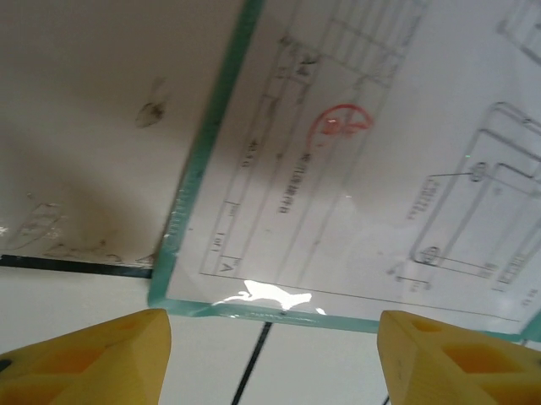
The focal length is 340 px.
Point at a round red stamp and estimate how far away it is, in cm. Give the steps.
Position in the image: (342, 120)
Opposite edges: (331, 107), (340, 136)
Apparent size = √((340 - 331)² + (136 - 107)²) = 30 px
Real size ≈ 1.0 cm
Distance from the camera = focal length × real size / apparent size = 340 × 1.0 / 30 = 11.3 cm
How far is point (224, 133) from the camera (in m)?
0.10
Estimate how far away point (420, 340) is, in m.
0.07
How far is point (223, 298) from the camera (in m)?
0.12
